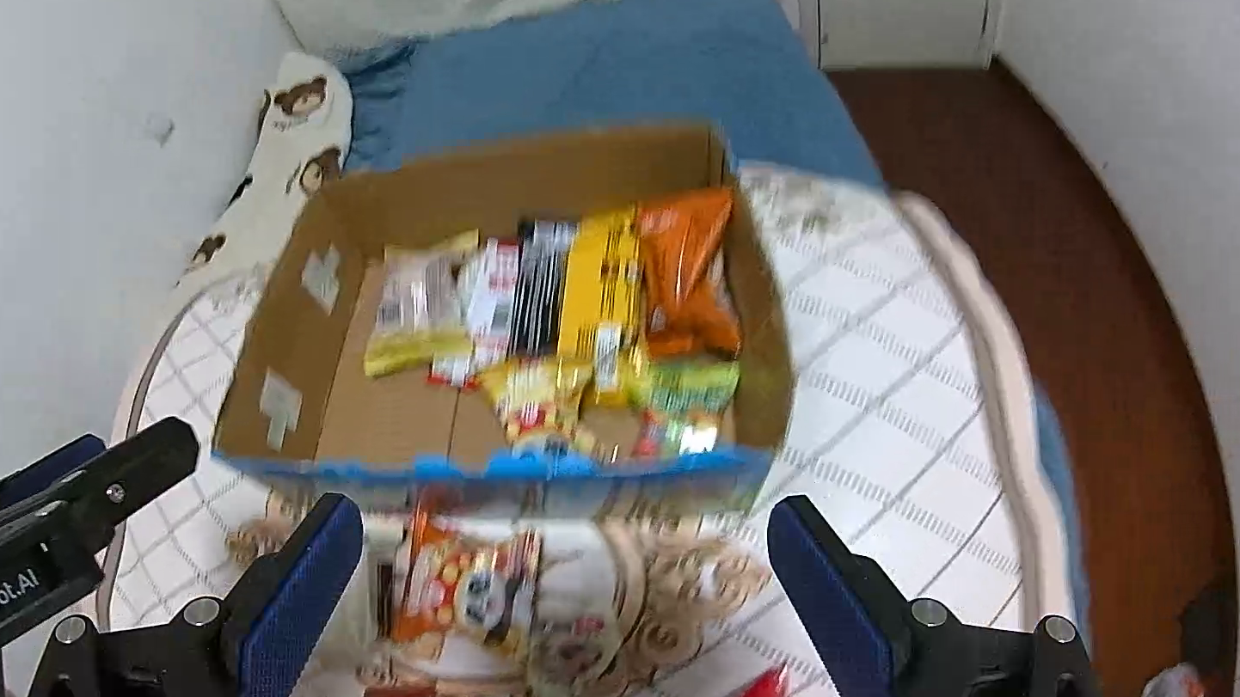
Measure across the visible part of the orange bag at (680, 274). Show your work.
Real size ≈ 5.4 cm
Opposite edges: (644, 276), (722, 272)
Size in pixels = √((722 − 644)² + (276 − 272)²) = 78 px
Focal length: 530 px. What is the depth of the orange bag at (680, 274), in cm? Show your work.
Distance = focal length × real size / size in pixels = 530 × 5.4 / 78 = 36.7 cm
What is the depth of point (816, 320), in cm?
35.3
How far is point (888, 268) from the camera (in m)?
0.367
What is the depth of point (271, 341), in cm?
35.3
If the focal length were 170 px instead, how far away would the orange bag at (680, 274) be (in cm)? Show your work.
Distance = focal length × real size / size in pixels = 170 × 5.4 / 78 = 11.8 cm
